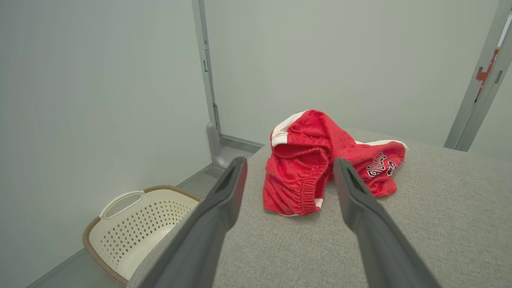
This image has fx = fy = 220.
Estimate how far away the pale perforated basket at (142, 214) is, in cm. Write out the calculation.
Real size ≈ 25.6 cm
Edges: (98, 264), (168, 185)
Apparent size = √((168 − 98)² + (264 − 185)²) = 106 px
Depth = focal length × real size / apparent size = 220 × 25.6 / 106 = 53.1 cm
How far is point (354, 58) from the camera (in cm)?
72.8
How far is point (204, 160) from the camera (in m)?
0.848
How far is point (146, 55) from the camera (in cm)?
55.2
